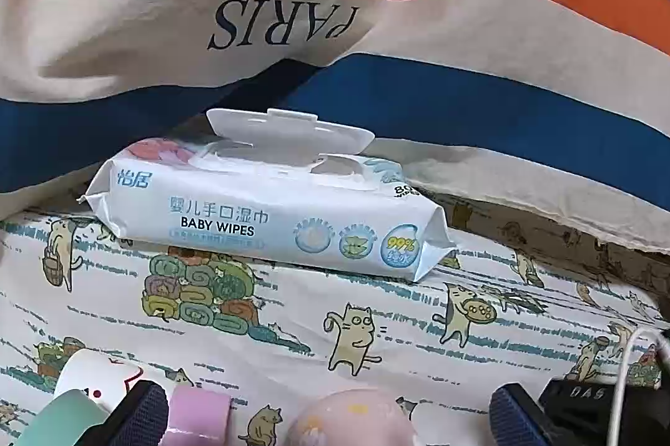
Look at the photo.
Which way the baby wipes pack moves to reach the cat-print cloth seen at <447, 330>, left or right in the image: right.
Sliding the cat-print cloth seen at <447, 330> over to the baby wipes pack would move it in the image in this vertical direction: up.
